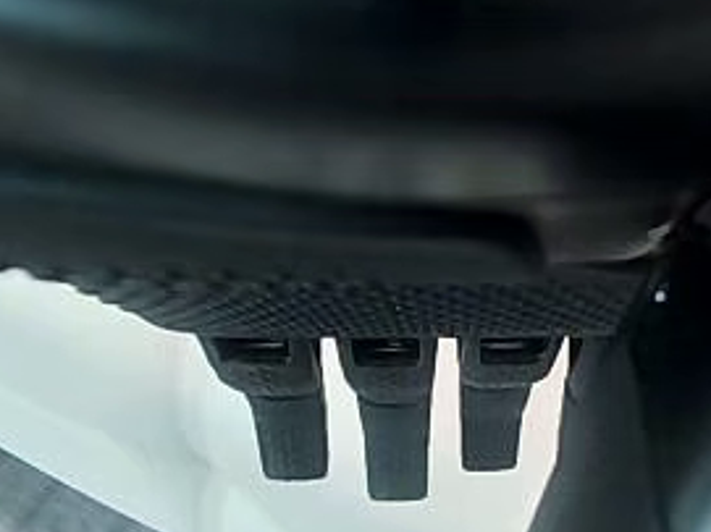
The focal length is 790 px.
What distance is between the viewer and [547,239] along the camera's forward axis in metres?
0.07

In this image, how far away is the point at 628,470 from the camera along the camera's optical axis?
6.8 centimetres

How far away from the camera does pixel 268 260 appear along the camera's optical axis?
0.233 ft

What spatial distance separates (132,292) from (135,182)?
27 mm

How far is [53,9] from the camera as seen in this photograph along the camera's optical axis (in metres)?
0.06

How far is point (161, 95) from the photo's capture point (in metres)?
0.06

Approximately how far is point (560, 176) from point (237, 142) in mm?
23

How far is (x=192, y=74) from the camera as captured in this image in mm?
57

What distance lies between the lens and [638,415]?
69 millimetres

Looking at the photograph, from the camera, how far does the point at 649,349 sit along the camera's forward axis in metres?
0.07

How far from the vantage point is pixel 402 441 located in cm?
14.8

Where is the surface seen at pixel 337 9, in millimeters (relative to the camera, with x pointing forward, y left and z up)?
(54, 1, 15)

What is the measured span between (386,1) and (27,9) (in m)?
0.02

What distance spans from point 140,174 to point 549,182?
0.03 meters

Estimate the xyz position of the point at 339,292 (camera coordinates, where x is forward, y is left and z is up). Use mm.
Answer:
(84, 1, -3)

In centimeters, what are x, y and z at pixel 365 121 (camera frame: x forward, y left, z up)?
(5.8, -0.1, 1.0)

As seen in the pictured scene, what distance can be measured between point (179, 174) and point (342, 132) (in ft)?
0.04
